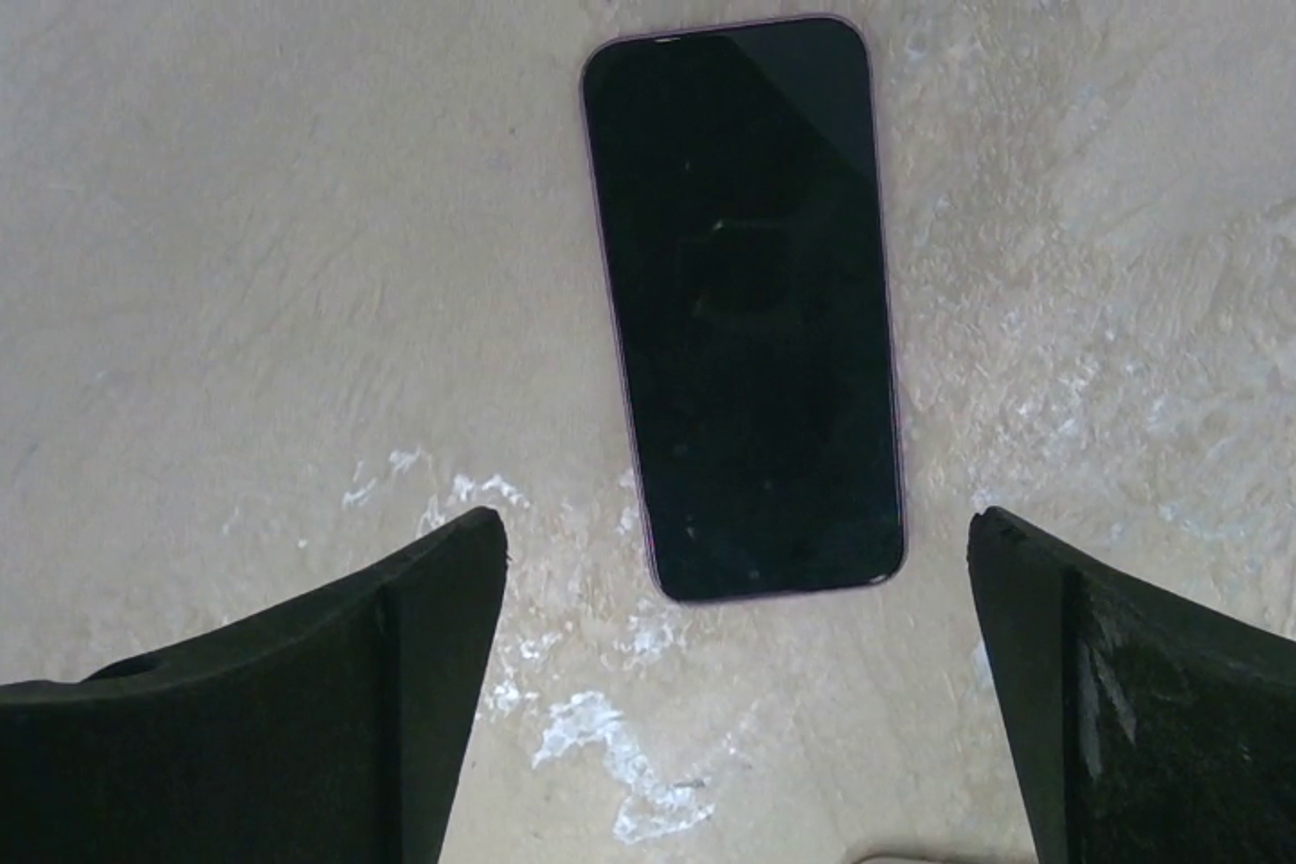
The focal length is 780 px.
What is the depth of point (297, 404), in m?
0.21
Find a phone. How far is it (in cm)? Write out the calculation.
Pixel: (728, 108)
Endpoints: (615, 327), (885, 295)
Span in the image = √((885 - 615)² + (327 - 295)²) = 272 px
Actual span ≈ 7.1 cm
Distance from the camera = focal length · actual span / span in the image = 780 · 7.1 / 272 = 20.4 cm
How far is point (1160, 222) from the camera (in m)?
0.20
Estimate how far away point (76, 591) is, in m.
0.23
